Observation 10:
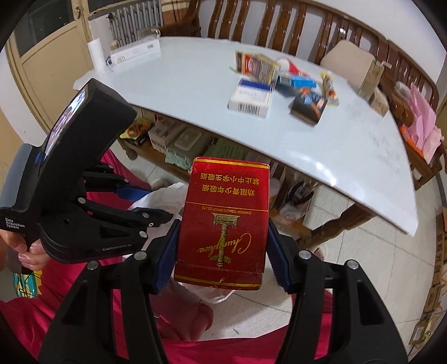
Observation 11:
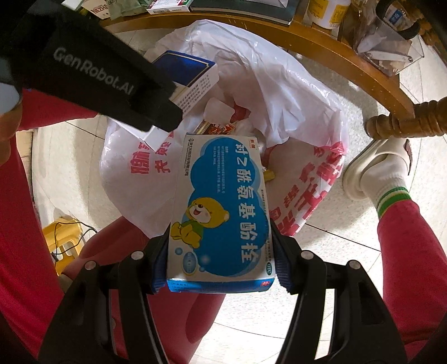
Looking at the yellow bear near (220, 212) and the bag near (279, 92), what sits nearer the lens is the yellow bear.
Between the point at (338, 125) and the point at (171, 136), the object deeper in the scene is the point at (171, 136).
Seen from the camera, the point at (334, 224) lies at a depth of 34.4 cm.
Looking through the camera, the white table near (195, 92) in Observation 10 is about 28.5 cm away.
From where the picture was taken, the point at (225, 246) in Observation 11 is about 8.9 cm away.
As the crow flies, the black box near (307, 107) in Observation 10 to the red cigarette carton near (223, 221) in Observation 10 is 23.5 cm.
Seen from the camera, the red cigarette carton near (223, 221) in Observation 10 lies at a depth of 10.3 cm.
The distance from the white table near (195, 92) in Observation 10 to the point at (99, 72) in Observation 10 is 45.2 cm.
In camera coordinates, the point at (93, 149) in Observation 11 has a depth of 45.0 cm.
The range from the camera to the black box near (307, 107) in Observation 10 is 23.5 cm.
